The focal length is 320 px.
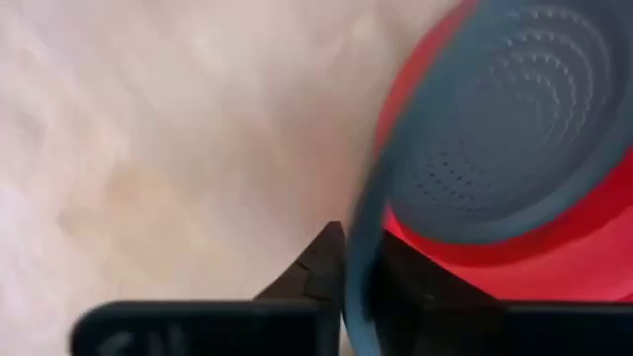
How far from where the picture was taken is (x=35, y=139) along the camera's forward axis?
13.2cm

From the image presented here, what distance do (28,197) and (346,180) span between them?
143mm

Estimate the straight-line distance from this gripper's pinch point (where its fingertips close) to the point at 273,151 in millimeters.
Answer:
63

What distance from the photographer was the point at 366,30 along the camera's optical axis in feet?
0.494

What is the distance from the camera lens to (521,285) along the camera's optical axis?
0.551ft

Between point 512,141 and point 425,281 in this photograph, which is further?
point 512,141

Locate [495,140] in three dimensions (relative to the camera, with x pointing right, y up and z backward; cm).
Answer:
(8.7, 1.9, -15.5)

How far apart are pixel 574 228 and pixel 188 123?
0.206 m

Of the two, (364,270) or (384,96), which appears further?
(384,96)

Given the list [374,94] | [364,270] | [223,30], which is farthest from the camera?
[374,94]

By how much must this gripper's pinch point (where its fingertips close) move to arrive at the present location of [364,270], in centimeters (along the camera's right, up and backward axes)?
(0.2, -0.6, 2.4)

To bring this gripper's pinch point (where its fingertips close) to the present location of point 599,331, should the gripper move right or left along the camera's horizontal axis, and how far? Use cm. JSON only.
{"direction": "right", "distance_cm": 2.0}

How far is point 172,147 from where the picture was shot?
0.144m

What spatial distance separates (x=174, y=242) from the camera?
153mm

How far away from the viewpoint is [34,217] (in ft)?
0.452

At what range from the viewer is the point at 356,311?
8.6cm

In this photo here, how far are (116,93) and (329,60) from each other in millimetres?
95

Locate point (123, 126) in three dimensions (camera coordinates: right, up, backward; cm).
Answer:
(-8.4, 2.3, -13.7)

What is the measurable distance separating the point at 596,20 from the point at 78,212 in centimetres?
24.0

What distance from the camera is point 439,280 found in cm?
6.5

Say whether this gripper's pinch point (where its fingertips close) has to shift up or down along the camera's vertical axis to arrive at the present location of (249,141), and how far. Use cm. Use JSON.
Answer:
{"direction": "up", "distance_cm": 3.6}

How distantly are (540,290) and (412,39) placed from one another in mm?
147

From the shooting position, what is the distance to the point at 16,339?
0.147 meters

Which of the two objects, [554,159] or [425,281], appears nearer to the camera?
[425,281]

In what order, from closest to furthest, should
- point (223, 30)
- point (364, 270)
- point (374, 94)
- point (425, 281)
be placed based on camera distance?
point (425, 281) → point (364, 270) → point (223, 30) → point (374, 94)

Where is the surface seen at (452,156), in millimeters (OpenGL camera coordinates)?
(65, 11, -153)
